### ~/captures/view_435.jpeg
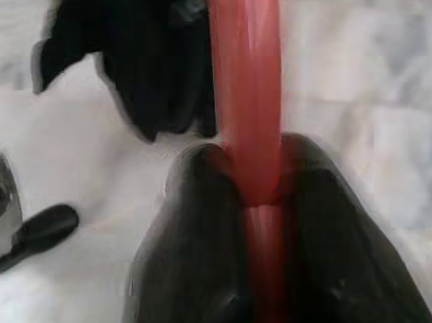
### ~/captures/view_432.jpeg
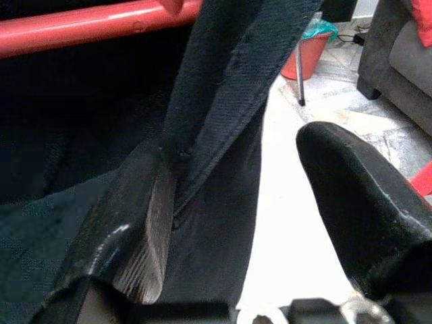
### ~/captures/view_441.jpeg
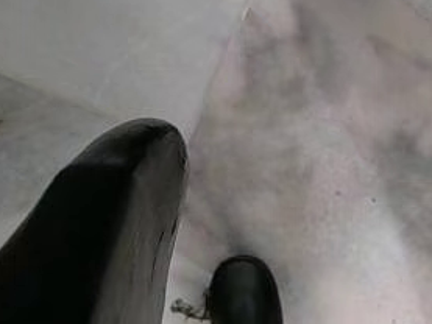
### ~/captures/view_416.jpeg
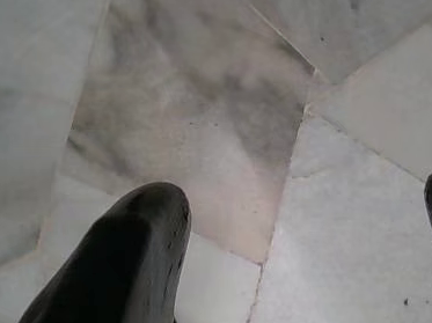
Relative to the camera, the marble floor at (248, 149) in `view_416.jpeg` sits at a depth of 0.655 m.
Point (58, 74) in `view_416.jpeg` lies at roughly 0.656 m from the camera.
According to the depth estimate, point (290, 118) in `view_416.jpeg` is 0.661 m from the camera.
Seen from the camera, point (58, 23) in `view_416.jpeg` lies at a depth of 0.662 m.
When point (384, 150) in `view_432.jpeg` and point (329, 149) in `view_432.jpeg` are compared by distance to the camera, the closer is point (329, 149) in `view_432.jpeg`.
